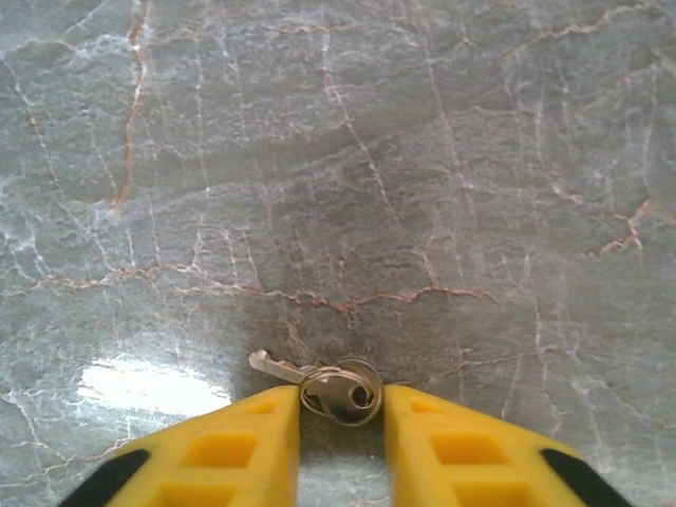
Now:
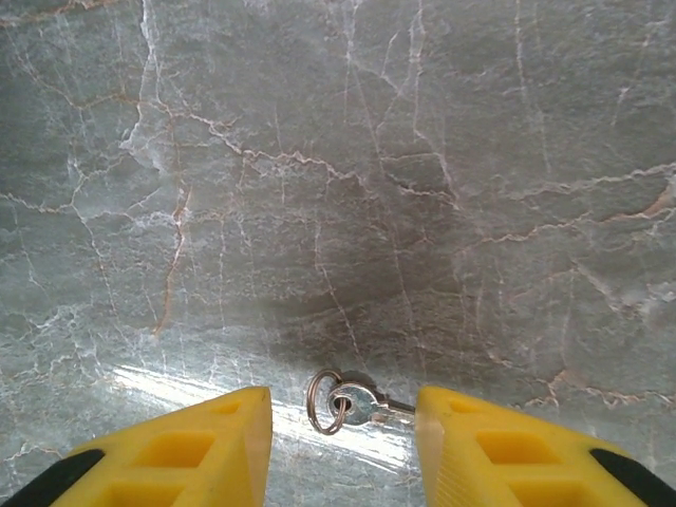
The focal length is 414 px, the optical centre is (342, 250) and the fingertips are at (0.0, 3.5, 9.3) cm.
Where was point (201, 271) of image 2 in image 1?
[172, 113]
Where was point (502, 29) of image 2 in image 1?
out of view
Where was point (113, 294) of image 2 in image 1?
[52, 157]
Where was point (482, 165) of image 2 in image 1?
out of view
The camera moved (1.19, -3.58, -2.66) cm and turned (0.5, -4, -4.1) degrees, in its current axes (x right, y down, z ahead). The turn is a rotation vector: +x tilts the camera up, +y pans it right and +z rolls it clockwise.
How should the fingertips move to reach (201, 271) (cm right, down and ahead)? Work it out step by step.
Match in image 1: (172, 113)
Lens distortion: small
Without the rotation = (172, 113) rotated by (-0.5, 4, 4.1) degrees = (215, 110)
Disparity in y = 110 - 271 = -161 px
Pixels from centre = 110 - 250 = -140 px
Depth = (focal length * move down - pixels from centre * move ahead) / disparity = (414 * (-3.58) - (-140) * (-2.66)) / (-161) = (-1482.12 - 372.4) / (-161) = -1854.52 / (-161) = 11.5 cm
Right of the camera = (x - centre x) * depth / focal length = (201 - 342) * 11.5 / 414 = -3.9 cm
Down from the camera = (y - centre y) * depth / focal length = (271 - 250) * 11.5 / 414 = 0.6 cm
Offset = (right, down, depth) - fingertips = (-3.9, 0.6, 11.5) - (0.0, 3.5, 9.3) = (-3.9, -2.9, 2.2) cm
Would closing now pinch that exact spot? no
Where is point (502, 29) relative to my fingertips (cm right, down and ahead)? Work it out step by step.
Match in image 1: out of view, so can't triangulate
Depth ≈ 9.7 cm
Right of the camera = (x - centre x) * depth / focal length = (502 - 342) * 9.7 / 414 = 3.7 cm
Down from the camera = (y - centre y) * depth / focal length = (29 - 250) * 9.7 / 414 = -5.2 cm
Offset = (right, down, depth) - fingertips = (3.7, -5.2, 9.7) - (0.0, 3.5, 9.3) = (3.7, -8.7, 0.4) cm
Would closing now pinch that exact spot? no
